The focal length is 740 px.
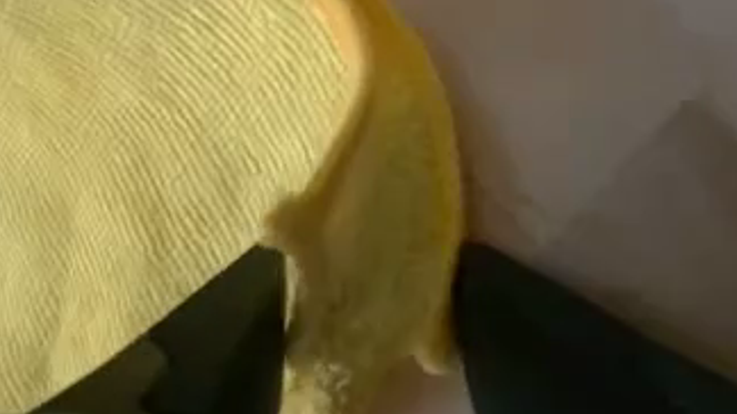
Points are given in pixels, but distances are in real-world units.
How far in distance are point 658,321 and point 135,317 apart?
84 mm

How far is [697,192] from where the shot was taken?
85 millimetres

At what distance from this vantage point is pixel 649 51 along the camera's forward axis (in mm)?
88

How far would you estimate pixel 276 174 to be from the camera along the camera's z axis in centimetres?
11.3

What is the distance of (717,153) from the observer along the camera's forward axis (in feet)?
0.277

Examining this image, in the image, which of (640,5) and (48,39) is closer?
(640,5)

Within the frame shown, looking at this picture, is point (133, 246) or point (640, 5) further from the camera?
point (133, 246)

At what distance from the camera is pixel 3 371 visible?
0.479ft

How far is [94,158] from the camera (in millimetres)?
133

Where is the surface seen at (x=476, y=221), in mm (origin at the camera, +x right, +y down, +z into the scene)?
(14, 2, 98)

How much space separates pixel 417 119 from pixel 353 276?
0.023 metres

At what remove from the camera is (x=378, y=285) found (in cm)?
10.1

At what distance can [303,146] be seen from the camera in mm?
110

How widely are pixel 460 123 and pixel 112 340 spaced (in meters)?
0.075

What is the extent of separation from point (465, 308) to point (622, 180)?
0.083ft

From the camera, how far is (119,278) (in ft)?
0.426

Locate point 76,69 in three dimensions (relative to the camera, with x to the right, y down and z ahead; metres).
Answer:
(-0.055, -0.026, 0.134)

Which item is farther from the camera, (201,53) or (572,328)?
(201,53)

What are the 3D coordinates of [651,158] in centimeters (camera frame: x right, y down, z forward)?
(3.3, -0.6, 8.8)

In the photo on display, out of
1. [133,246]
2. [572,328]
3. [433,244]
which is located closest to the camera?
[572,328]

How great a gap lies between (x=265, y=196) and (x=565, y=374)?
0.056 metres

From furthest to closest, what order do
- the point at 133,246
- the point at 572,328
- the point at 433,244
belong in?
the point at 133,246
the point at 433,244
the point at 572,328

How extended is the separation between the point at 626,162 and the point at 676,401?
0.033 m
